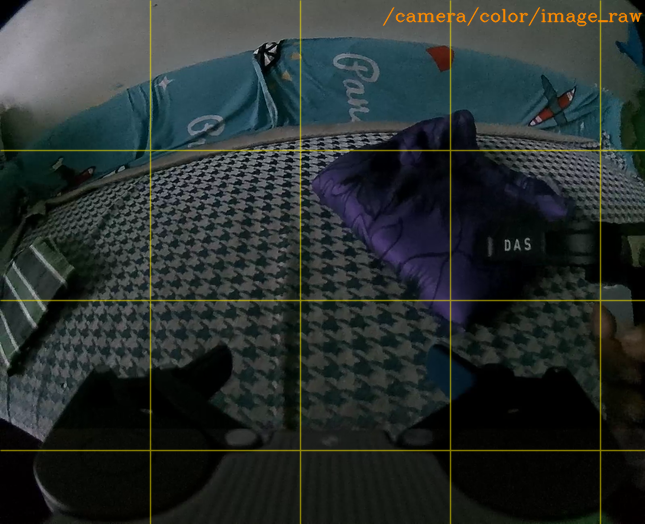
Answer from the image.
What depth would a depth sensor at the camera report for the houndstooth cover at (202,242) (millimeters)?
Approximately 335 millimeters
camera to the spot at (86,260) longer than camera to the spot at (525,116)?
Nope
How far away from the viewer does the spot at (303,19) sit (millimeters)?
Approximately 429 millimeters
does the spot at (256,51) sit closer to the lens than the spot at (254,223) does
Nope
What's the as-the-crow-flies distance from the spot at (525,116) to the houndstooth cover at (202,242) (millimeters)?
Approximately 672 millimeters
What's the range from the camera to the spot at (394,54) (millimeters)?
Approximately 425 millimeters
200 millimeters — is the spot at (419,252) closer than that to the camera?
Nope
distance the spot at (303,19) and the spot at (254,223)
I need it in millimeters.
Approximately 451 millimeters
